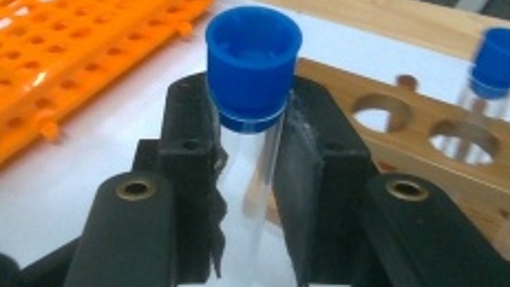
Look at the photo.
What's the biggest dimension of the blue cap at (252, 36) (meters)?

0.020

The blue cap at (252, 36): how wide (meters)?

0.013

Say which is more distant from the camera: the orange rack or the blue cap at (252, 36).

orange rack

